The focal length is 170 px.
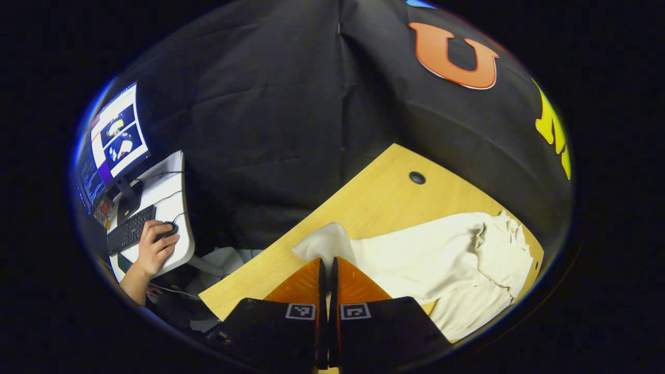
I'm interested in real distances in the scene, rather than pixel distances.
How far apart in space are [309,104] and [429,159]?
0.510m

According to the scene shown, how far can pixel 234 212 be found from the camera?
798 mm

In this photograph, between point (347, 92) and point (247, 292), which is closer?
point (247, 292)

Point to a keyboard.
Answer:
[130, 228]

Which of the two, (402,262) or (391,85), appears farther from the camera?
(391,85)

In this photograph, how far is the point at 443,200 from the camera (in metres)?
0.381

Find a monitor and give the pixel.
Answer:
(117, 137)

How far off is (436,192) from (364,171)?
22.0 centimetres

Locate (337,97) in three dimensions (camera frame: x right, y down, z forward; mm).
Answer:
(25, -417, 562)

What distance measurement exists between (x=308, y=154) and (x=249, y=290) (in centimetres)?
62.7

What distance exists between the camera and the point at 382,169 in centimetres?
46.0

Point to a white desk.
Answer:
(173, 208)

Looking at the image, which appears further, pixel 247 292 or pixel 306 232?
pixel 306 232

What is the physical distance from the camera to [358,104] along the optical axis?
0.587 m

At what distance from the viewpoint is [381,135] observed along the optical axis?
2.073ft

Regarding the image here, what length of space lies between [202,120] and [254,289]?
0.625m

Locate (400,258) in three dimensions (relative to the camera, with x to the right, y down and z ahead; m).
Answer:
(0.128, 0.143, 0.265)

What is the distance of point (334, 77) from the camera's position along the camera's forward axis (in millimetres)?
493

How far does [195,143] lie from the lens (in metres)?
0.466

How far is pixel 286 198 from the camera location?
2.779 feet
